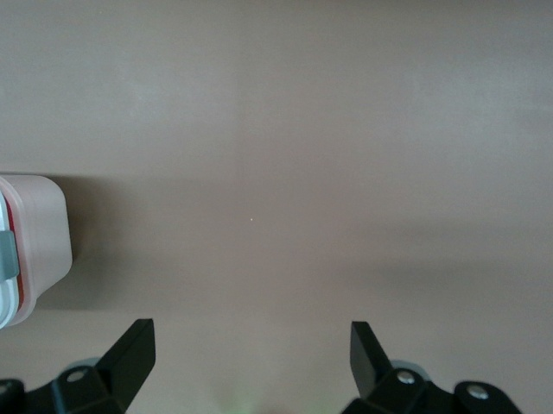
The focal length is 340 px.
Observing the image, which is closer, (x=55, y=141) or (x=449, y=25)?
(x=449, y=25)

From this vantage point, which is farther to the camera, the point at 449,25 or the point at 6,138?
the point at 6,138

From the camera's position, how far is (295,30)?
1.747 ft

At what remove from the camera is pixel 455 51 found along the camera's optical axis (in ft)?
1.748

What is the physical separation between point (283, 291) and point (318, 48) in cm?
42.3

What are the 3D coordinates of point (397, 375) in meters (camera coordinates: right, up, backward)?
(0.038, -0.053, -0.106)

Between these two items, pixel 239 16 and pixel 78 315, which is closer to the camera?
pixel 239 16

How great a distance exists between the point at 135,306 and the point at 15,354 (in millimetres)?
273

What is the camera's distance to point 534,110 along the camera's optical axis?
547 millimetres

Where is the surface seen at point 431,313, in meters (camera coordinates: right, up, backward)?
(0.286, -0.197, -0.621)

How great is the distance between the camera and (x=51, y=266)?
535mm

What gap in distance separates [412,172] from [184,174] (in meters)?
0.394

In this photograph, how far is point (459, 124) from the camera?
55.5 cm

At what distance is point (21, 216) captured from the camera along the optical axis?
458mm

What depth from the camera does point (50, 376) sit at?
2.188ft

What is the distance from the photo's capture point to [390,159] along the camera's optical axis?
569 mm

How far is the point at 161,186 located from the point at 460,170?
0.520 metres

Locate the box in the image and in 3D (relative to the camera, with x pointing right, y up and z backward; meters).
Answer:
[34,241], at (-0.358, -0.048, -0.485)
